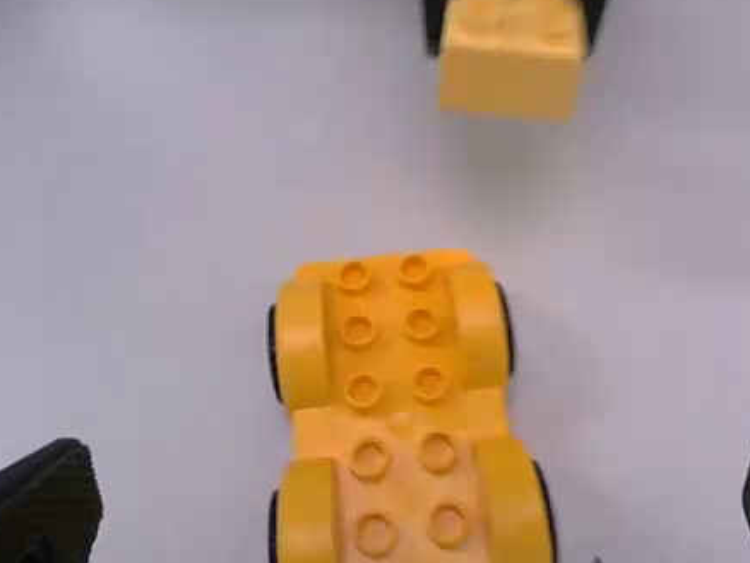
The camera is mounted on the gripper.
If you stood in front of the camera facing into its lens, which hand would be on the side of the yellow block at (512,53): right or left?
A) right
B) left
B
To crop this photo so the black wheel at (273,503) is cut out but the yellow block at (512,53) stays in, which side should be trimmed: left or right?
A) left
B) right
A
